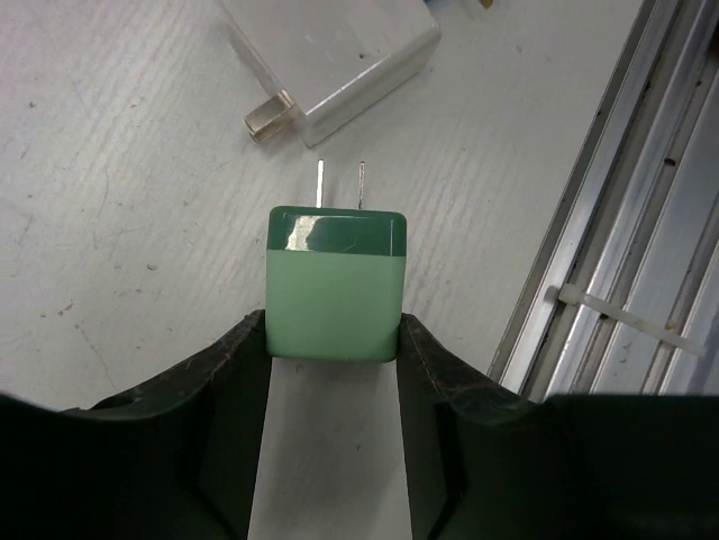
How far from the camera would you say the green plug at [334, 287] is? 130 mm or so.
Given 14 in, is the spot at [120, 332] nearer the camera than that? yes
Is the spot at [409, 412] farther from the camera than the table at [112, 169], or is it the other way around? The table at [112, 169] is further away.
